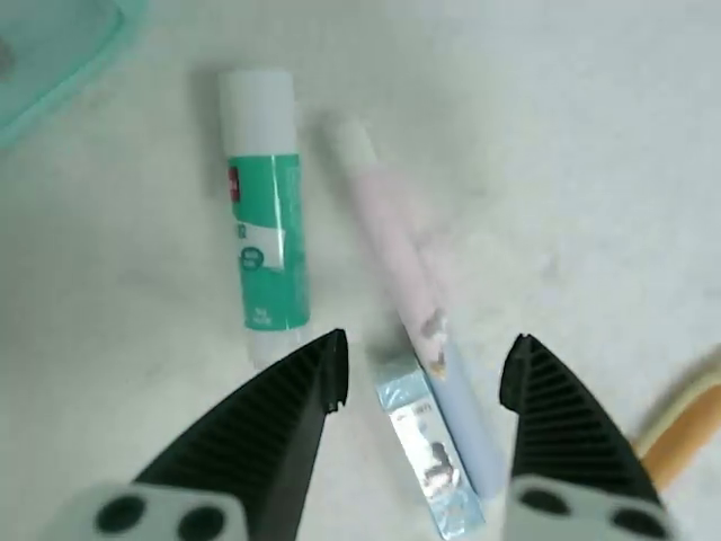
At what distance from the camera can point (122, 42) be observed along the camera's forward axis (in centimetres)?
14.6

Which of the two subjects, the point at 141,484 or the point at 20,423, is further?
the point at 20,423

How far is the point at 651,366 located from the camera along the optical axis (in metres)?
0.188

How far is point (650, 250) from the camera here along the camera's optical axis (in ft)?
0.581

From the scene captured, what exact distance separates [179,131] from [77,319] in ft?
0.227

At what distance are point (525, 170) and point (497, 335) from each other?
5.7 cm

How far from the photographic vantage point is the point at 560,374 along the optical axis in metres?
0.104

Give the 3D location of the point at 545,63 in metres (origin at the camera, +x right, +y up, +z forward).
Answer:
(0.059, 0.061, 0.159)

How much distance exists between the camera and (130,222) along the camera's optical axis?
159 millimetres

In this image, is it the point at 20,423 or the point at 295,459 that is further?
the point at 20,423

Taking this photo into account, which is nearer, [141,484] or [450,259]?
[141,484]

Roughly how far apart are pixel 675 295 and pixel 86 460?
8.40 inches

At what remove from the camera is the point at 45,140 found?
15.1 centimetres

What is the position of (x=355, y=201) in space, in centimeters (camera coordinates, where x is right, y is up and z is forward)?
(0.0, 1.9, 15.9)

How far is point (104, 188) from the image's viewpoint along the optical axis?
15.6 cm

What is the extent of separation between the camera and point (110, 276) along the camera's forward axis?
0.162 metres

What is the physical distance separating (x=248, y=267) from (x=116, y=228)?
0.146 ft
